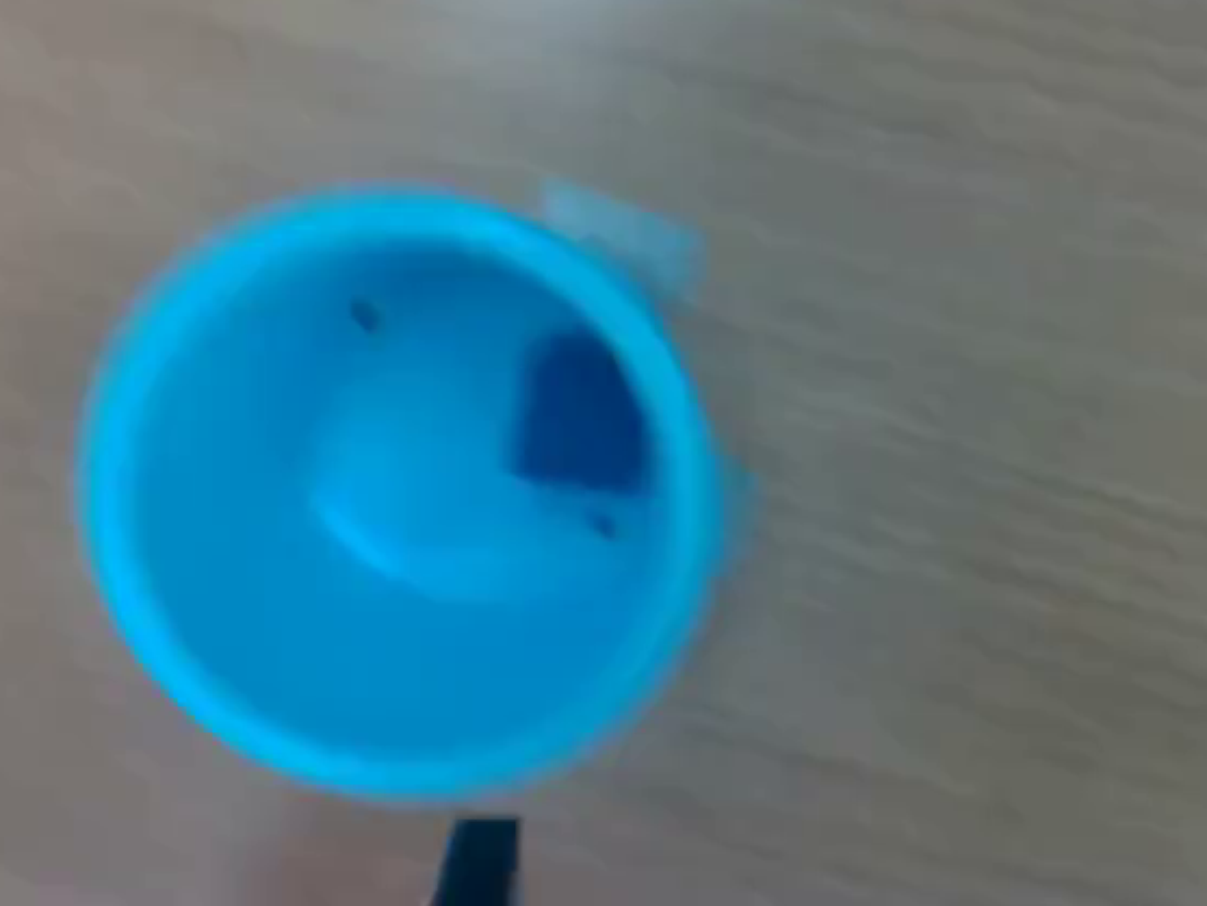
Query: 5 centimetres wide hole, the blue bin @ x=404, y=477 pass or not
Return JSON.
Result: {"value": false}
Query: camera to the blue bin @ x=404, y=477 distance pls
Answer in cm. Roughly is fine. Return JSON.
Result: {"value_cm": 28}
